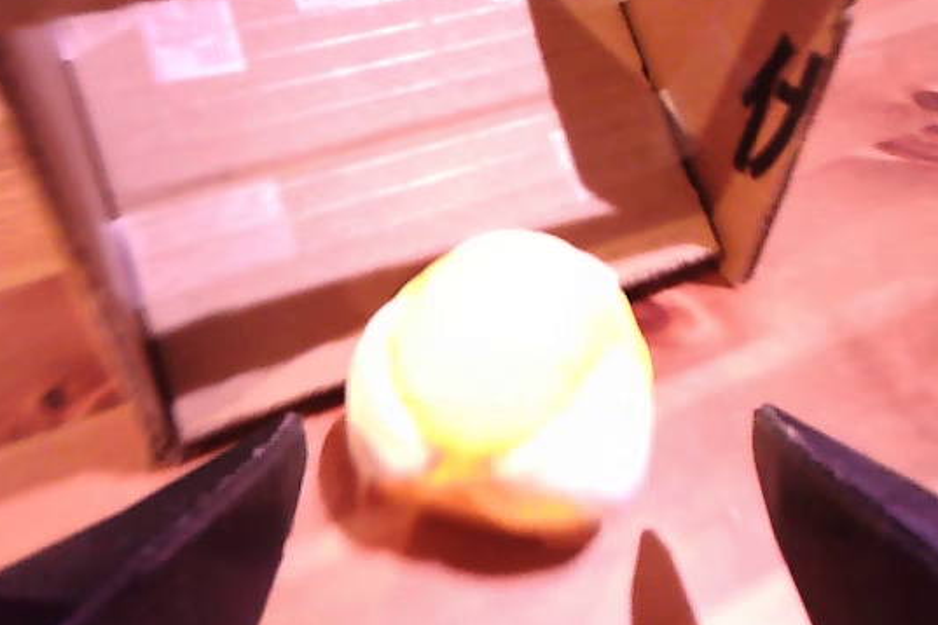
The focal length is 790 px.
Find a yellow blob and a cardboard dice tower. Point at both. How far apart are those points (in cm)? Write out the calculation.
Yellow blob: at (509, 322), depth ≈ 13.5 cm
Cardboard dice tower: at (264, 152), depth ≈ 18.1 cm
Difference in the image plane ≈ 6.6 cm
Depth difference = 18.1 - 13.5 = 4.6 cm
Distance = √(difference in the image plane² + depth difference²) = √(6.6² + 4.6²) = 8.0 cm
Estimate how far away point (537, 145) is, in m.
0.199
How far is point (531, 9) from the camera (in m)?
0.205
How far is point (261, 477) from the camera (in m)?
0.109
